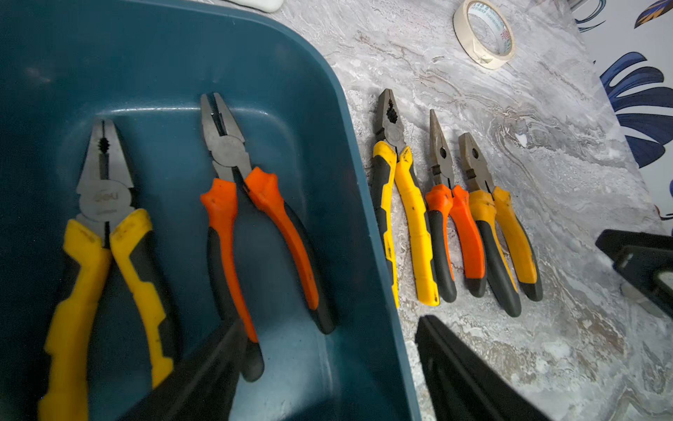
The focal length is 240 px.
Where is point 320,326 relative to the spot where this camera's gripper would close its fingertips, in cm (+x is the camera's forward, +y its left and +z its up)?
(4.9, 0.7, -2.3)

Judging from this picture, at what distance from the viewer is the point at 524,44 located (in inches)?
14.25

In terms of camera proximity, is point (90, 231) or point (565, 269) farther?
point (565, 269)

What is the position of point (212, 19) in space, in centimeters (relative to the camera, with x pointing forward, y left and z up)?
(11.9, 6.0, 8.5)

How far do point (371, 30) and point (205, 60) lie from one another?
0.185m

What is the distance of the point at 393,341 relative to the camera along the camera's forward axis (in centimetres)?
10.5

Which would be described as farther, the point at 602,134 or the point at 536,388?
the point at 602,134

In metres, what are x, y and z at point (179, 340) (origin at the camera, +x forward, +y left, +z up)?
(0.121, 0.078, -0.068)

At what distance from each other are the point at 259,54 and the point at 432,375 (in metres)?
0.168

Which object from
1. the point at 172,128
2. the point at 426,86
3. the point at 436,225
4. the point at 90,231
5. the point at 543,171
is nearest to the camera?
the point at 90,231

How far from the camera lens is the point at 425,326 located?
91mm

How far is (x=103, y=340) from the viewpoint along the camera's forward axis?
11.8 centimetres

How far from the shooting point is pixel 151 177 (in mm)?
142

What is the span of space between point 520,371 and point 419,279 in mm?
131

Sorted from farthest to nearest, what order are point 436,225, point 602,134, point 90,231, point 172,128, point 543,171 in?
point 602,134
point 543,171
point 436,225
point 172,128
point 90,231

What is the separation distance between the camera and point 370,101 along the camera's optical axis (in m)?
0.224

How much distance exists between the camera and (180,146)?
0.152 meters

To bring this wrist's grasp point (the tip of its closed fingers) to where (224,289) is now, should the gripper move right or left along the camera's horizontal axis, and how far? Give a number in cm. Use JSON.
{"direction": "left", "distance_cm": 5.8}

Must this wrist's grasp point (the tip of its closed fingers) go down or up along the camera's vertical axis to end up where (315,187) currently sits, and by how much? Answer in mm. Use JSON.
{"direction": "up", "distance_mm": 58}

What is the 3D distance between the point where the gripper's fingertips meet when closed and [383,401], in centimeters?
5.1

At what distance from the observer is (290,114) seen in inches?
6.61

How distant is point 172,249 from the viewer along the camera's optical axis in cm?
13.7

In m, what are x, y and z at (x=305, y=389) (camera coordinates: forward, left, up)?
(0.143, 0.016, -0.108)

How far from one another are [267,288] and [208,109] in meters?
0.114

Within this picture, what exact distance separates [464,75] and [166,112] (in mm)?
314

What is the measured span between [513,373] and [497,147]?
8.39 inches

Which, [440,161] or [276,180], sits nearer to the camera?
[276,180]
